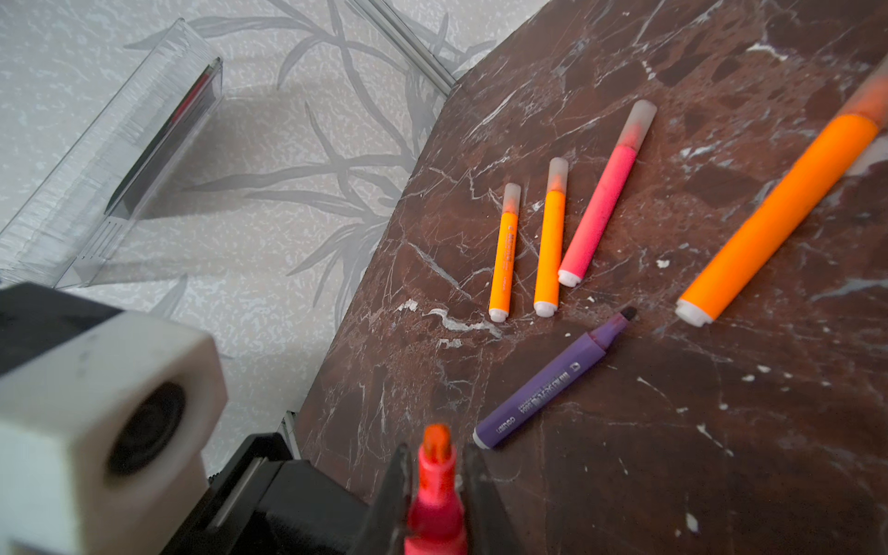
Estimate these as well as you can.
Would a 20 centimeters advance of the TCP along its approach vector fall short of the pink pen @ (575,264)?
No.

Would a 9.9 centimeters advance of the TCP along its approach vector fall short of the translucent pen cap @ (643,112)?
Yes.

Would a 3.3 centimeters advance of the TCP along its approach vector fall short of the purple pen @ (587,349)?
Yes.

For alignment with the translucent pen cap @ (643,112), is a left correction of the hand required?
No.

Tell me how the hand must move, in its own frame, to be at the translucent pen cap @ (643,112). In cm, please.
15.0 centimeters right, then 8.7 centimeters up, then 18.0 centimeters forward.

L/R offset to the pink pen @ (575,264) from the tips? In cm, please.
9.6 centimeters right.

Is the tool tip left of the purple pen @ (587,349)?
Yes.

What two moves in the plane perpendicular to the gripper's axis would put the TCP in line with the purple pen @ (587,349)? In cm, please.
8.8 centimeters right, then 2.3 centimeters down.

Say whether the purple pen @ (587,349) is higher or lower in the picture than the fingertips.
Higher.

